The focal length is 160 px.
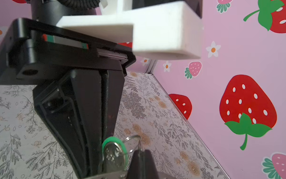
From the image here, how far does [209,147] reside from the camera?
639 millimetres

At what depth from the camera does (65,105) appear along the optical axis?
0.128 meters

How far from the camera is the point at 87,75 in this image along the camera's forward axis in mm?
107

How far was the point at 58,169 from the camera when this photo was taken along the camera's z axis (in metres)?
0.364

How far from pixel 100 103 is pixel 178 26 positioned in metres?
0.076

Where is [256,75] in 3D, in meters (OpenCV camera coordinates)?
(0.363, -0.046, 0.509)

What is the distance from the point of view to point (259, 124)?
506mm

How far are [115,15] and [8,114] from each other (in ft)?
1.523

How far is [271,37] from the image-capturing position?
47.2cm

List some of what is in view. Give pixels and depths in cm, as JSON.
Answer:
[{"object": "green key", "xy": [113, 153], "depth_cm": 11.9}]

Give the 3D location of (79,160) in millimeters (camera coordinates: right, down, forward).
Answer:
(-47, 48, 124)

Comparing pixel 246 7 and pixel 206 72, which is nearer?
pixel 246 7

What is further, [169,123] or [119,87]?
[169,123]

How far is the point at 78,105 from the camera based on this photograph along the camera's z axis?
0.343 feet

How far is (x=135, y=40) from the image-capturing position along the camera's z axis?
7.6 centimetres

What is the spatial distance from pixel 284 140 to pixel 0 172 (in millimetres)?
673

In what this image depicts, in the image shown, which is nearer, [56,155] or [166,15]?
[166,15]

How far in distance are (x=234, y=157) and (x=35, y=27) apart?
2.128 feet
